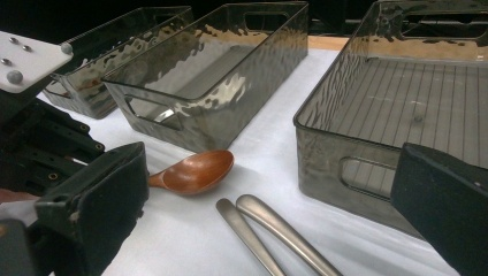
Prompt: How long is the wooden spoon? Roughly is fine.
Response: 6 cm.

